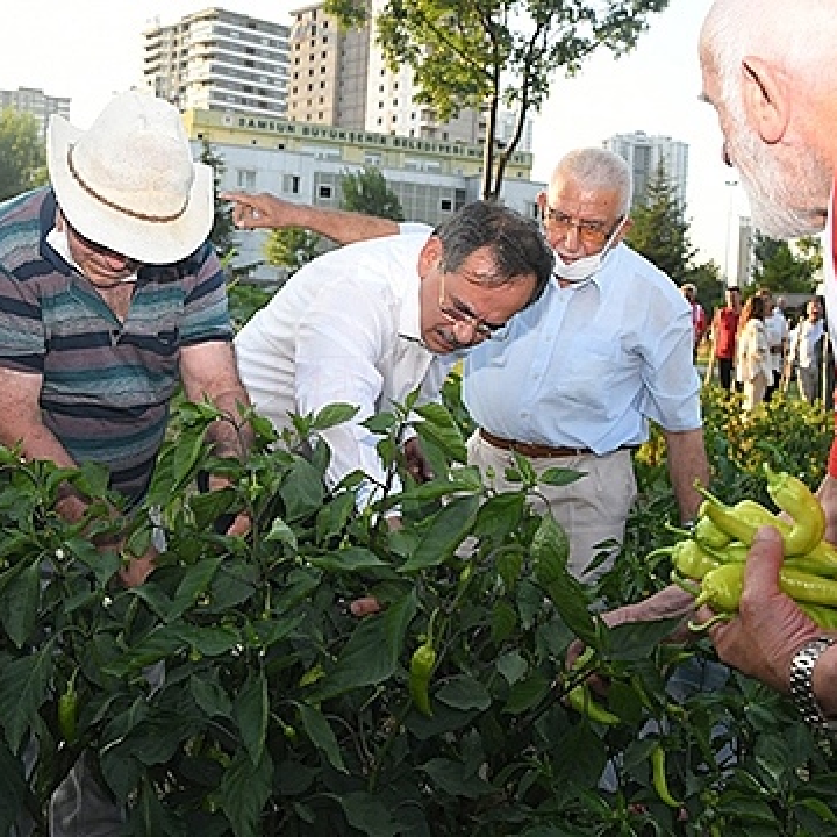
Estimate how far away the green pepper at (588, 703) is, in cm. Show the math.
Edges: (573, 687), (614, 725)
True size ≈ 7.5 cm
Apparent size = √((614 − 573)² + (725 − 687)²) = 56 px
Focal length ≈ 1440 px
Depth = focal length × true size ÷ apparent size = 1440 × 7.5 ÷ 56 = 192.9 cm
